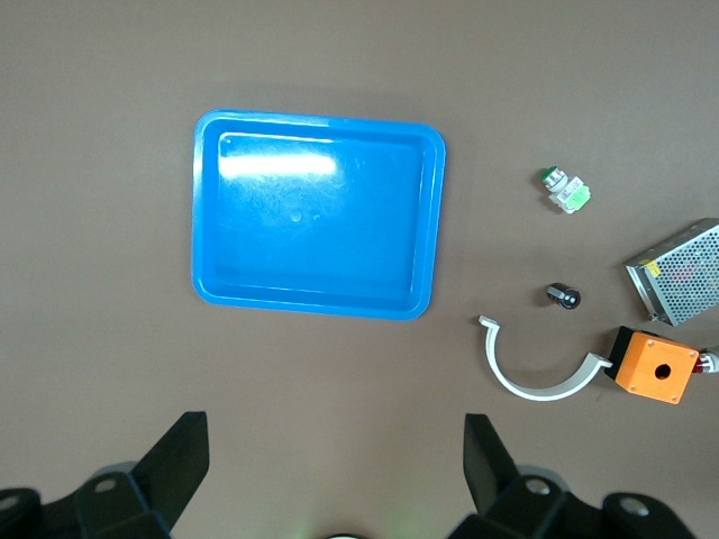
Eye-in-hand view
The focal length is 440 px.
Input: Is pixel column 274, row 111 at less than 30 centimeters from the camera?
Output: no
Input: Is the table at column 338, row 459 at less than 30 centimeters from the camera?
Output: no
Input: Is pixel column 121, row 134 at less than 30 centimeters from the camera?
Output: no
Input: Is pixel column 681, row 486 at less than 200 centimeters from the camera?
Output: yes
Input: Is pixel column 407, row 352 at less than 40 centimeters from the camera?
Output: no
